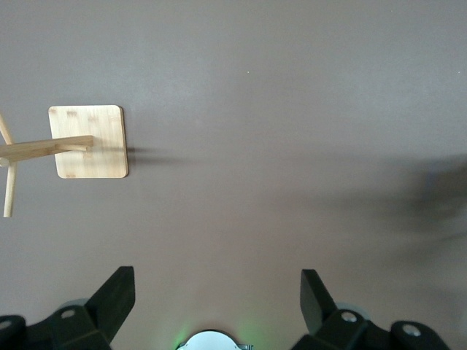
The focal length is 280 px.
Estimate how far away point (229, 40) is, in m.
0.57
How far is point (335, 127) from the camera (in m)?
0.60
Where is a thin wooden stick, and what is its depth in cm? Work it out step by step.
Pixel: (10, 200)
Edge pixels: (7, 216), (13, 162)
Apparent span = √((13 − 7)² + (216 − 162)²) = 54 px
Physical span ≈ 7.8 cm
Distance = focal length × physical span / apparent span = 280 × 7.8 / 54 = 40.4 cm
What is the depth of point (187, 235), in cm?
66.8
